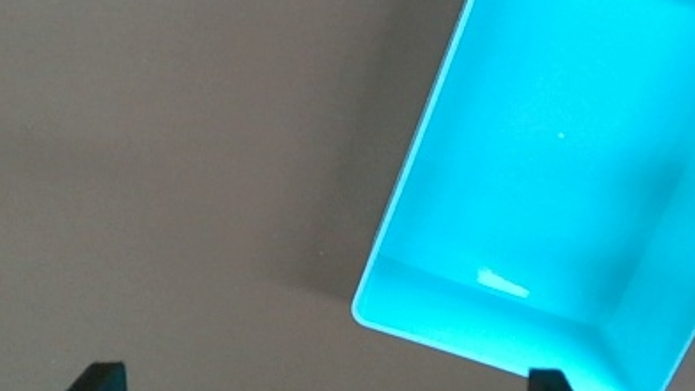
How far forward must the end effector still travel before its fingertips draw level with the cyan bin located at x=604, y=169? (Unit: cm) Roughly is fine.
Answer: 40
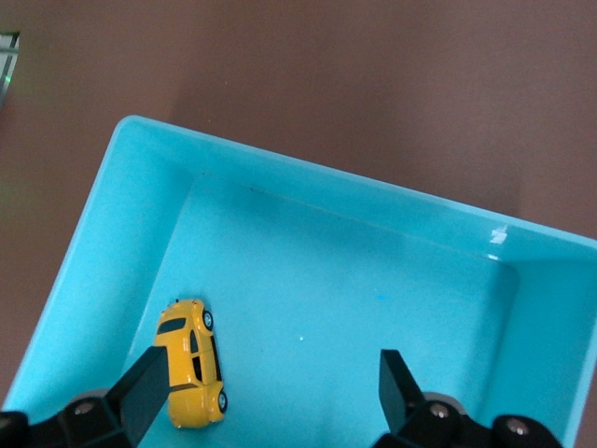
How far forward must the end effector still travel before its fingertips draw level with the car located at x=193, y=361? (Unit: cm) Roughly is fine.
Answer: 12
